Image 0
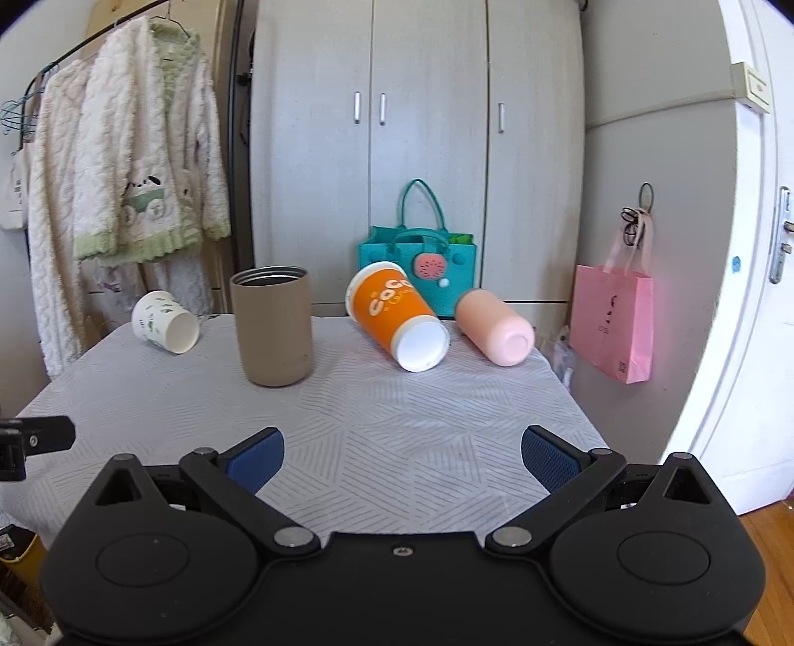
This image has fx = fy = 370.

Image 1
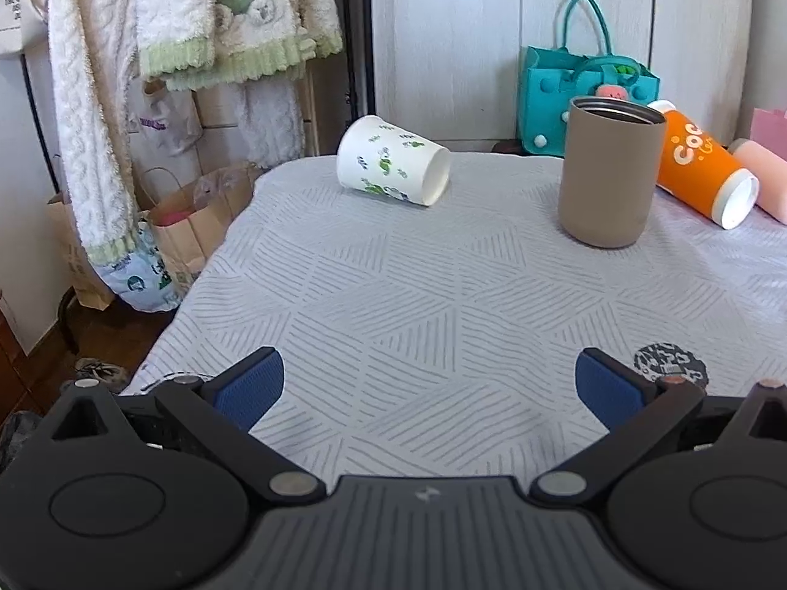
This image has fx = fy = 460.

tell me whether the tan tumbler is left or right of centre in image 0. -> left
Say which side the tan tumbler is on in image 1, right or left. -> right
